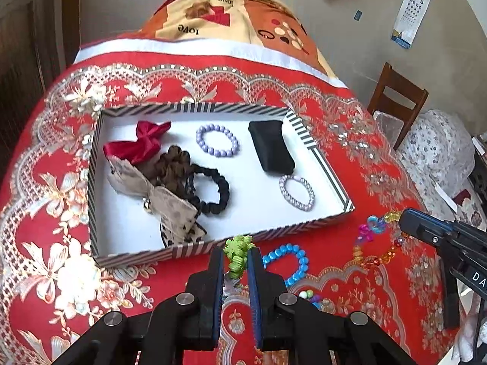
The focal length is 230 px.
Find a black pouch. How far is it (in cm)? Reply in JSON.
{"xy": [275, 159], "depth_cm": 32.9}
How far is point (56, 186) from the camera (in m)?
0.242
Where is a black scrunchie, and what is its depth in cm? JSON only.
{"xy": [204, 207], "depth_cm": 26.9}
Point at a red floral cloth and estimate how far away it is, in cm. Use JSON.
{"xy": [44, 291], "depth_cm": 17.3}
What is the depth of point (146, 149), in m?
0.265
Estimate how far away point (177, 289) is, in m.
0.222
